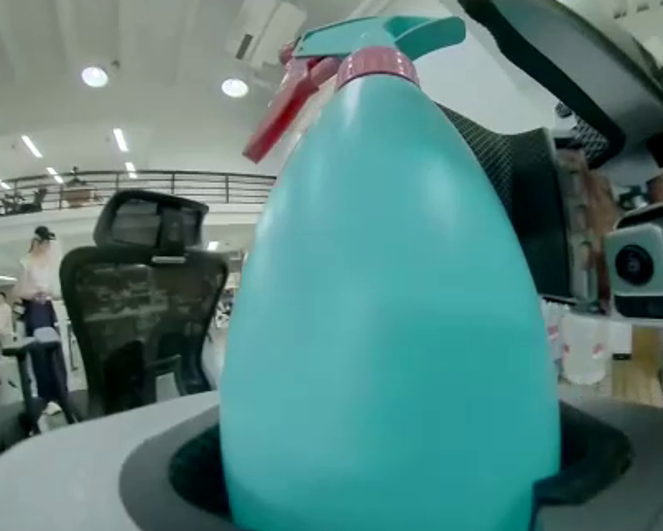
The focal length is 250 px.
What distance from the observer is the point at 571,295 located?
87mm

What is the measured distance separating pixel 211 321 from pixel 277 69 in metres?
5.38

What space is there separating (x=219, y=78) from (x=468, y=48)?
4581mm

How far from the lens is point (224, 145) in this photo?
17.568 ft

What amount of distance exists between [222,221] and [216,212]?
23.5 cm

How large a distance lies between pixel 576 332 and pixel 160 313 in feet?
6.53

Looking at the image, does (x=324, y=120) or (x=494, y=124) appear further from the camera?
(x=494, y=124)

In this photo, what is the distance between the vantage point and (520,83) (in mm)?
1568

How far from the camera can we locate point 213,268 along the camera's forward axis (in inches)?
31.82

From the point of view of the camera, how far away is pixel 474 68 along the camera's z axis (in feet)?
6.43

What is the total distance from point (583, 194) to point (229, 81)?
19.392ft

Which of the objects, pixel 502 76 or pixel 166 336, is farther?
pixel 502 76

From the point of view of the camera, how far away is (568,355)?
105.4cm

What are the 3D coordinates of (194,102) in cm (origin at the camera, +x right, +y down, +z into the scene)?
(-302.2, -336.3, 458.0)

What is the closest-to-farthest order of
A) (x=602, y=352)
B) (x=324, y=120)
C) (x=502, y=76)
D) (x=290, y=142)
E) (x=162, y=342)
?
(x=324, y=120), (x=162, y=342), (x=602, y=352), (x=502, y=76), (x=290, y=142)

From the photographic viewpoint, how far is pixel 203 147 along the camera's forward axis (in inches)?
199.29

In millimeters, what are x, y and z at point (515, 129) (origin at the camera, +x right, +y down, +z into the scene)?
(1682, -1333, 1754)

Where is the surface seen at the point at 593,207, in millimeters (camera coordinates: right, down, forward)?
(127, -30, 79)

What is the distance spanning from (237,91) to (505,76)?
15.954 feet

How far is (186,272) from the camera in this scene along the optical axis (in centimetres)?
71.2

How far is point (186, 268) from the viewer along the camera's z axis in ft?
2.33

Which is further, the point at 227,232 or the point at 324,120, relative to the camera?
the point at 227,232

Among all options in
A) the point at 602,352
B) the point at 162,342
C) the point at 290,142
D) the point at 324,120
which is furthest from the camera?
the point at 290,142
